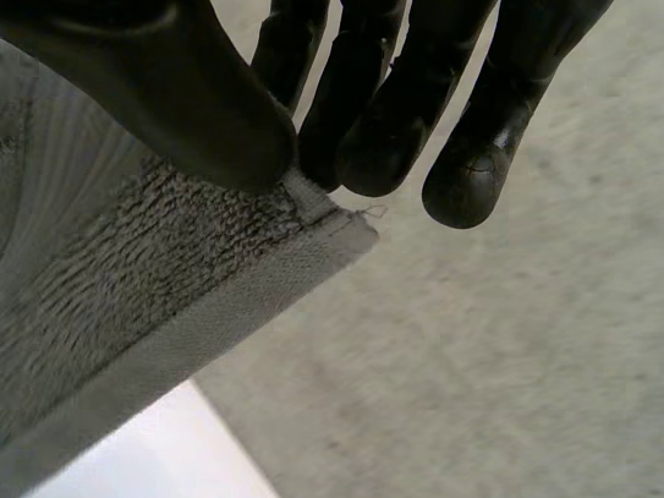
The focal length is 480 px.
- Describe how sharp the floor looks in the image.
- Blurry and out of focus.
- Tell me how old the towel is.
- Can't tell from the photo.
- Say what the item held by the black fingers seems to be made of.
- Soft, fuzzy fabric.
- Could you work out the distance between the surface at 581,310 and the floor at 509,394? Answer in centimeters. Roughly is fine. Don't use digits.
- fourteen centimetres
